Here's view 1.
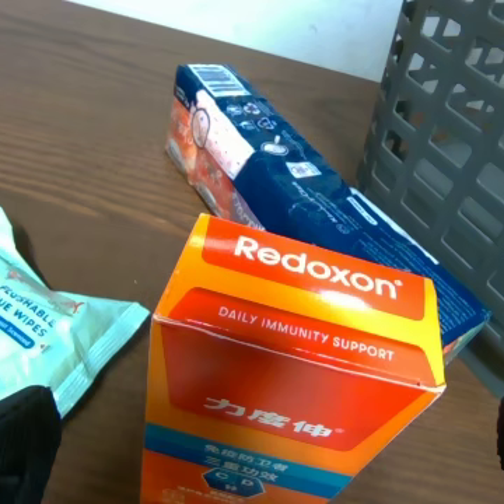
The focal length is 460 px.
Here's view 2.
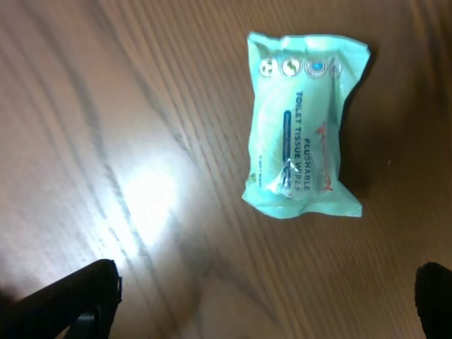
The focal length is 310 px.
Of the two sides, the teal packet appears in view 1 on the left.
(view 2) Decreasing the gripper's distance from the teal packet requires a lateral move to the right.
